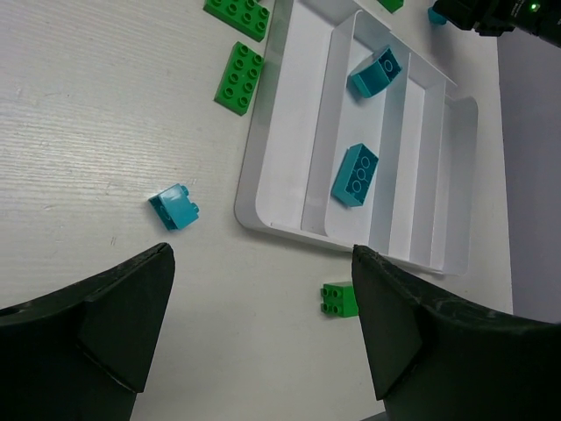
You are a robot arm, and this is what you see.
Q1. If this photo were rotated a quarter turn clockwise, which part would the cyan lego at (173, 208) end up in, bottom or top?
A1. Top.

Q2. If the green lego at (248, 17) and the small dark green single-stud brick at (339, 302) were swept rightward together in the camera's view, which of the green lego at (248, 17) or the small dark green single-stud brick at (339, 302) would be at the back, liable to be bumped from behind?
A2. The green lego.

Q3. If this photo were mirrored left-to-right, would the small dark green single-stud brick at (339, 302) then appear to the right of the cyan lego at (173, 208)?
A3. No.

